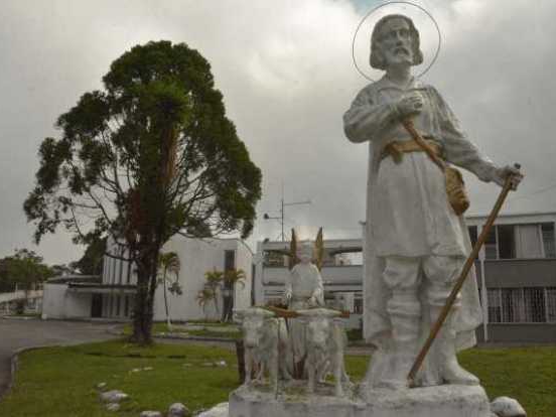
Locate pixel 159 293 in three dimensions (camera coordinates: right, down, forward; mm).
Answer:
(-10387, 7475, 48357)

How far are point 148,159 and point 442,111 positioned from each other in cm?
1577

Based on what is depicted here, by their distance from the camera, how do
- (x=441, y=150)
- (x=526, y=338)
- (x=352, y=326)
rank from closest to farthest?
(x=441, y=150) → (x=526, y=338) → (x=352, y=326)

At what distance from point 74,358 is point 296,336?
13207 millimetres

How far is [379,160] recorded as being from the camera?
429cm

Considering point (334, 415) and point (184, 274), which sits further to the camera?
point (184, 274)

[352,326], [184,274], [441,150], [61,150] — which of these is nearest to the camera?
[441,150]

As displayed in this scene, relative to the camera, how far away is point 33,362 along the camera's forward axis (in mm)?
14872

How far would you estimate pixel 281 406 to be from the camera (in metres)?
3.50

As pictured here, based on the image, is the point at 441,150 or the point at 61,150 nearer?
the point at 441,150

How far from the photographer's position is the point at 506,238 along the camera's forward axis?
2658 cm

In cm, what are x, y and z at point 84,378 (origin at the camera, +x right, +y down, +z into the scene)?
(-398, 349, 1136)

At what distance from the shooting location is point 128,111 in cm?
1984

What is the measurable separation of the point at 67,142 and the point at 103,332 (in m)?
14.1

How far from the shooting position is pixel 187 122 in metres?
19.4

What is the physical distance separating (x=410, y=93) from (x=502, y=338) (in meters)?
22.9

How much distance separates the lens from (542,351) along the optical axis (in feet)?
53.0

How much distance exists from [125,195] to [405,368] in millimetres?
17662

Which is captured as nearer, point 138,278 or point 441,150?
point 441,150

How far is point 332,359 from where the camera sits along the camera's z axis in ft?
12.5

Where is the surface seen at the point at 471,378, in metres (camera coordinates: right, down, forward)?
(1.31, 1.15, 3.68)

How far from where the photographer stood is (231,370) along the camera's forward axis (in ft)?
42.0

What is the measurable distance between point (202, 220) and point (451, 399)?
17460mm
